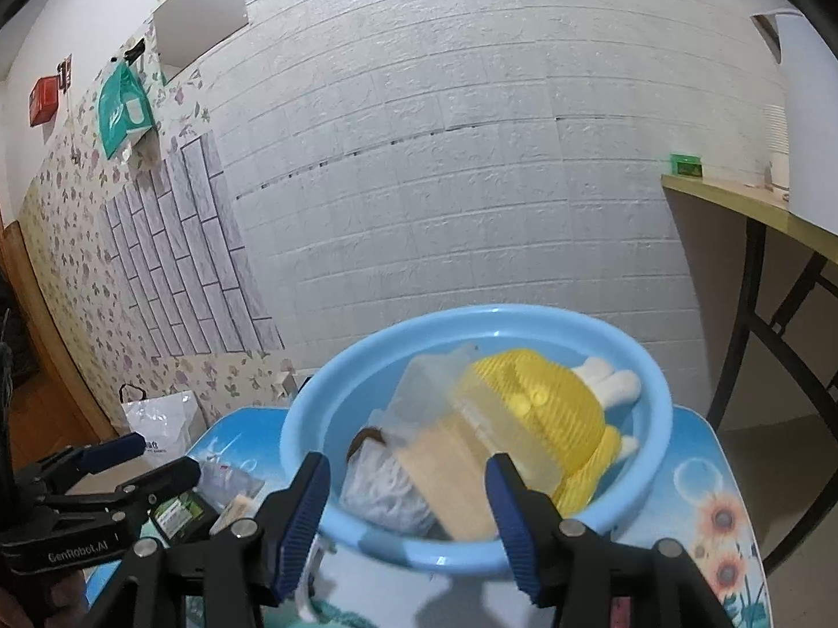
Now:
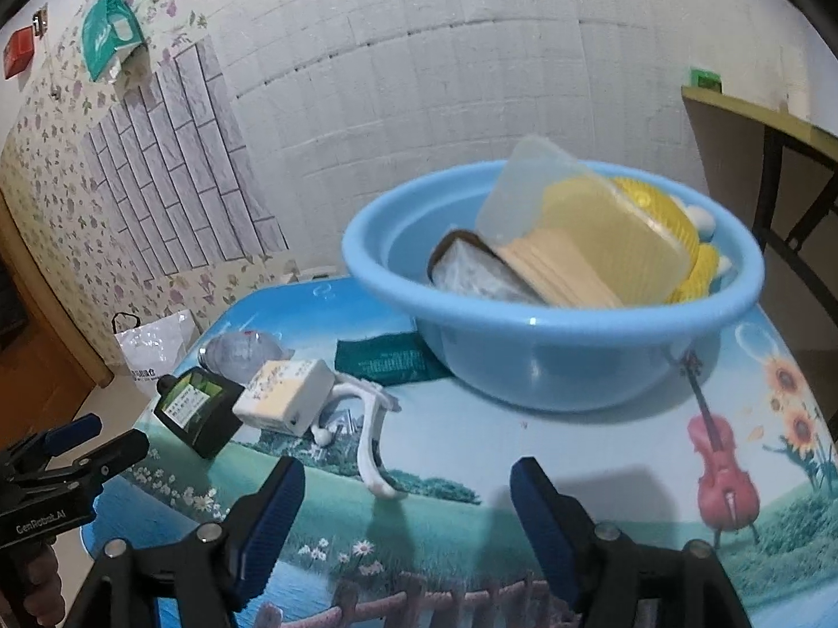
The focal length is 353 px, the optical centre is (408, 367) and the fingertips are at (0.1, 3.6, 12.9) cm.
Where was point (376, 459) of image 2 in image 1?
[310, 590]
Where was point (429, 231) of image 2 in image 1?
[375, 390]
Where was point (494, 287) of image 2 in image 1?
[388, 489]
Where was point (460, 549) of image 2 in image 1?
out of view
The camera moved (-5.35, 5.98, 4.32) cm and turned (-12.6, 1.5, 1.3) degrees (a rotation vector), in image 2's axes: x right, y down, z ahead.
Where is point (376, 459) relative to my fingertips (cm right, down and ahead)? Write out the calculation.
Match in image 1: (310, 590)
Lens distortion: too large to triangulate
Estimated depth ≈ 19.3 cm
Right of the camera ≈ -1.8 cm
Down from the camera ≈ 5.2 cm
Offset = (right, down, depth) - fingertips = (-1.8, 5.2, 19.3) - (0.1, 3.6, 12.9) = (-1.9, 1.6, 6.4) cm
Between the fingers? no
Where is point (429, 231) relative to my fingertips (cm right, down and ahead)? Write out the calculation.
Match in image 1: (375, 390)
Lens distortion: too large to triangulate
Estimated depth ≈ 26.1 cm
Right of the camera ≈ 1.6 cm
Down from the camera ≈ -10.7 cm
Offset = (right, down, depth) - fingertips = (1.6, -10.7, 26.1) - (0.1, 3.6, 12.9) = (1.5, -14.3, 13.2) cm
Between the fingers? no
